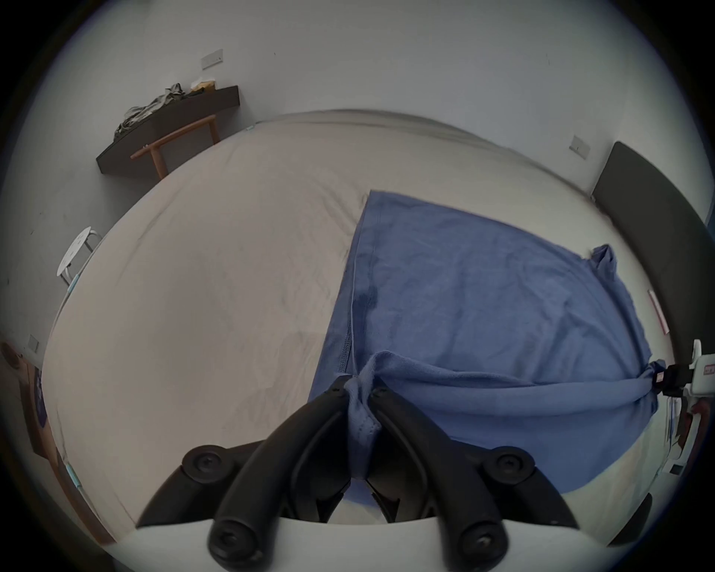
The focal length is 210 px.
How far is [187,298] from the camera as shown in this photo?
174 millimetres

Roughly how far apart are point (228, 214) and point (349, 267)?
0.21 metres

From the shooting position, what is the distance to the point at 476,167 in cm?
44.1

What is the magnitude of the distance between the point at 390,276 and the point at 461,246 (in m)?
0.11

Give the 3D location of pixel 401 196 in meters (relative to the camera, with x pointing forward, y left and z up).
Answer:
(0.294, -0.065, 0.136)

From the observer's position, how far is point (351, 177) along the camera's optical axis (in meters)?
0.33

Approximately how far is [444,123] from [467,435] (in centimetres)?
120.8

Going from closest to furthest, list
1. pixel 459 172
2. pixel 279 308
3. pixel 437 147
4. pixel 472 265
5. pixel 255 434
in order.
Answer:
pixel 255 434, pixel 279 308, pixel 472 265, pixel 459 172, pixel 437 147

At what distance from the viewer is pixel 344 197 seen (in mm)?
286

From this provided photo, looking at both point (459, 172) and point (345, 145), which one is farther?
point (345, 145)

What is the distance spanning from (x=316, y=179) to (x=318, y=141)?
10.19 inches

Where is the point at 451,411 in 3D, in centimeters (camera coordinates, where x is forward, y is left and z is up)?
(12.5, -6.6, -8.9)

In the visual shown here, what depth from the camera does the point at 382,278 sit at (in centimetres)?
19.7

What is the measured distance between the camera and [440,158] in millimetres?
443

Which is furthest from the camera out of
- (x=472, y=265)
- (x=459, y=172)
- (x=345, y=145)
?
(x=345, y=145)

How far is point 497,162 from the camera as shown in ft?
1.73

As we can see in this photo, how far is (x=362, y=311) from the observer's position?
6.92 inches

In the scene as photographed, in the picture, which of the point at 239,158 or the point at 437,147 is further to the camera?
the point at 437,147

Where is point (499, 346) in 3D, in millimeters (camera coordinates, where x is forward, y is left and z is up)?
(155, -124, -53)

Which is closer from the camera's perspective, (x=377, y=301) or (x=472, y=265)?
(x=377, y=301)

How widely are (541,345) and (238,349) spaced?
0.914ft

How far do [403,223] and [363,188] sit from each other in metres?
0.10

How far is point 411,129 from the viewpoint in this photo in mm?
631
